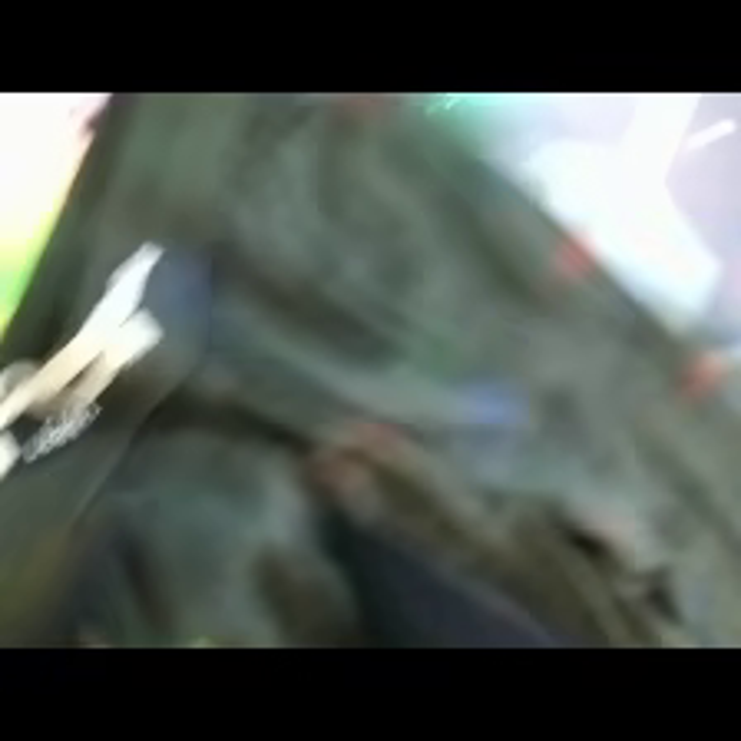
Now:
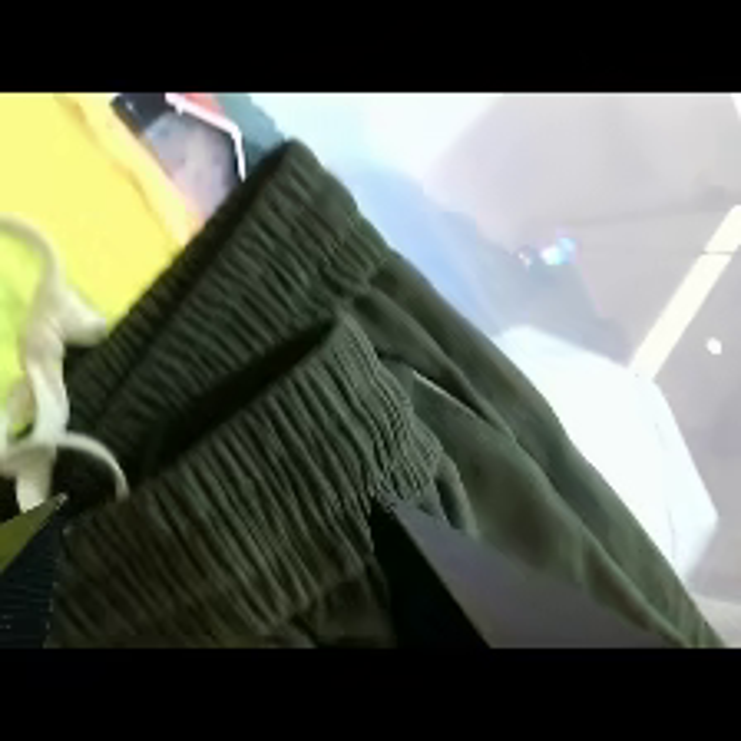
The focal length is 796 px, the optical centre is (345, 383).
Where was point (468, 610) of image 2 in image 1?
on the gripper
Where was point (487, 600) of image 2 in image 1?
on the gripper
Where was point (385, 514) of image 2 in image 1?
on the gripper
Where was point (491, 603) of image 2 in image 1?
on the gripper
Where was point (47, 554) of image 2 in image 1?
on the gripper
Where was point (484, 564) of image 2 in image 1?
on the gripper
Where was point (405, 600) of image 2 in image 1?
on the gripper
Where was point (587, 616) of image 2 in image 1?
on the gripper
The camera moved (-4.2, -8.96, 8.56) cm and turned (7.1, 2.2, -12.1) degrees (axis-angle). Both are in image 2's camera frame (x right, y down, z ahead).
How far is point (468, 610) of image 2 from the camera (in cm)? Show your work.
In image 1: it moves with the camera, so can't triangulate
Depth by eye ≈ 11.8 cm
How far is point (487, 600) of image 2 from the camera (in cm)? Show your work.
In image 1: it moves with the camera, so can't triangulate
Depth by eye ≈ 11.5 cm
